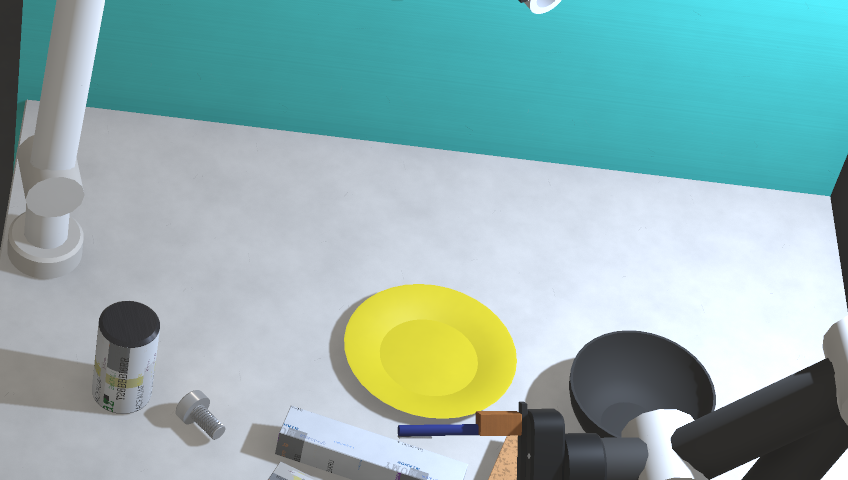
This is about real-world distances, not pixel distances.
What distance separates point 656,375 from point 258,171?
1.809ft

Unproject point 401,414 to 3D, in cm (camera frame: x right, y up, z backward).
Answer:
(-2.5, -19.7, -274.9)

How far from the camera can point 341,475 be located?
8.774ft

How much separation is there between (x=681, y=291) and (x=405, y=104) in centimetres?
40.8

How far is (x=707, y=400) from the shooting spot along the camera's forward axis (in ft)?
9.063

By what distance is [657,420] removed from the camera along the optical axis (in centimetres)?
243.3

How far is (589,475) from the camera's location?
2391 millimetres

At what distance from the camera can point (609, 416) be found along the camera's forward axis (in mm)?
2792

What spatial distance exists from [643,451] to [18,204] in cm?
87.0

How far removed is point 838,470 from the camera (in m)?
2.799

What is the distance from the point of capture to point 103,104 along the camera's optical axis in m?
2.996

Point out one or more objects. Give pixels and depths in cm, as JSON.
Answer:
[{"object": "bowl", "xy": [635, 381], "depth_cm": 281.9}, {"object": "bolt", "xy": [199, 413], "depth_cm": 266.8}]

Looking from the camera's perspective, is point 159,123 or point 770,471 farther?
point 159,123

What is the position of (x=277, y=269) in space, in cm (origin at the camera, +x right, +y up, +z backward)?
(-17.3, -3.5, -286.8)

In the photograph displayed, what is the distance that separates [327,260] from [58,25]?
0.500m

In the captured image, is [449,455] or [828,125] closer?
[449,455]

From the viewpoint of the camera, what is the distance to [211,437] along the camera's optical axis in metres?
2.664

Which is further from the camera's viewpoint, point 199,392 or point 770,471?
point 199,392
